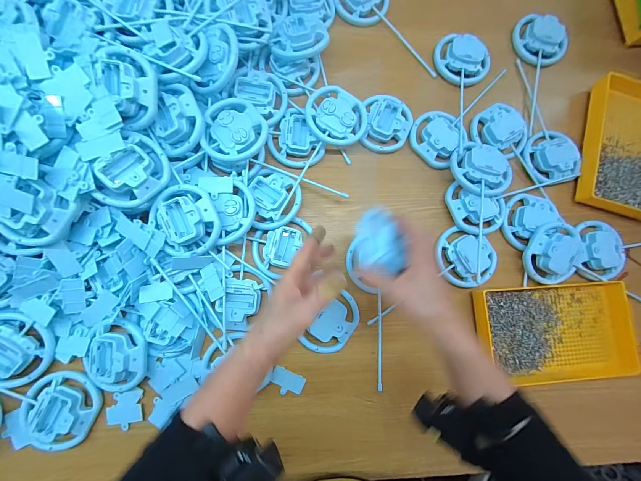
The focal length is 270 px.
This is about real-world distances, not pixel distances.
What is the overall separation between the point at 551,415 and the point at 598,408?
0.095m

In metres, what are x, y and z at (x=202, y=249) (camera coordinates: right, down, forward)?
(-0.173, 0.013, 0.395)

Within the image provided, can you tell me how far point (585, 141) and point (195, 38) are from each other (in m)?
0.721

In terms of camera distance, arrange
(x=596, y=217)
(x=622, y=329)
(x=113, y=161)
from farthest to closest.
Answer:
(x=596, y=217)
(x=622, y=329)
(x=113, y=161)

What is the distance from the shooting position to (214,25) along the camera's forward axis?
1.374ft

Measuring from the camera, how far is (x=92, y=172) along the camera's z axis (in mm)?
353

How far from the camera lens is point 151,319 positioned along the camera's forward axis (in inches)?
15.52

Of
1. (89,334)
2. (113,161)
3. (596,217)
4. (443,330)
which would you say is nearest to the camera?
(443,330)

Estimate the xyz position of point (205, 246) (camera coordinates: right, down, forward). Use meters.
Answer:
(-0.168, 0.009, 0.395)

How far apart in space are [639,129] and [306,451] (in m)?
0.851

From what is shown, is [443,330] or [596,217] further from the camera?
[596,217]

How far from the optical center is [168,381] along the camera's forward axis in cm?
41.1

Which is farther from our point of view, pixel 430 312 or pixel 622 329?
pixel 622 329

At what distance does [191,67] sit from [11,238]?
337 millimetres

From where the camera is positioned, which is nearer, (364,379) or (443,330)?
(443,330)

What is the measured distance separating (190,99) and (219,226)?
19.4 centimetres

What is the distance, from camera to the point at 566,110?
0.548 m

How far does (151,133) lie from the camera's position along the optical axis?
397mm

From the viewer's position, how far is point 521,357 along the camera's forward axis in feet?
1.483

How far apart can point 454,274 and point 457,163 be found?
19.4 cm

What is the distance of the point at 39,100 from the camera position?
355 mm

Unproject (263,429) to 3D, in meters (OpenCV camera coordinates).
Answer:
(-0.087, 0.289, 0.413)

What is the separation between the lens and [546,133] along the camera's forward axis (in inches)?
20.13
